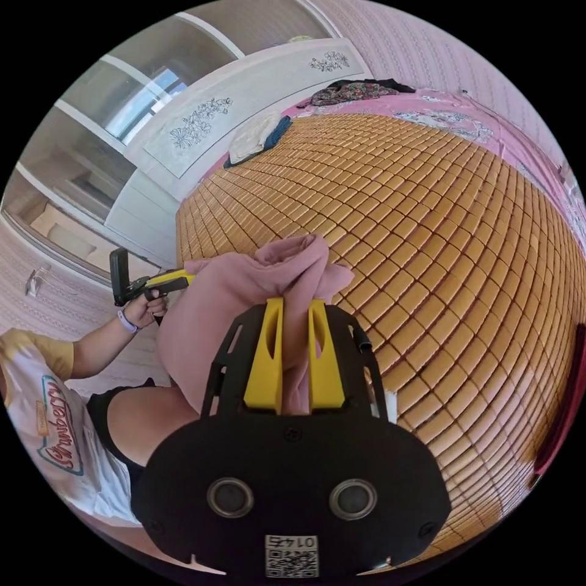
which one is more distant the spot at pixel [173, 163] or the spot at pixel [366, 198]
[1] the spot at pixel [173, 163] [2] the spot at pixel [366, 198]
[1]
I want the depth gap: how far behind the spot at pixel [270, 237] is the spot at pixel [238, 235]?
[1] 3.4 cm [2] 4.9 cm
[2]
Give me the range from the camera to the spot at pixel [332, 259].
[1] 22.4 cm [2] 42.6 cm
[1]
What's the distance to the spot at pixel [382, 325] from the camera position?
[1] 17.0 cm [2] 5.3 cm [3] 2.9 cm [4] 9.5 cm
[1]
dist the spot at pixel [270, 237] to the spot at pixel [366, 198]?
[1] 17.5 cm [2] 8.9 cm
[1]
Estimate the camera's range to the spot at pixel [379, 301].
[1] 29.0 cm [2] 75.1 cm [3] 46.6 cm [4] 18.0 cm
[4]
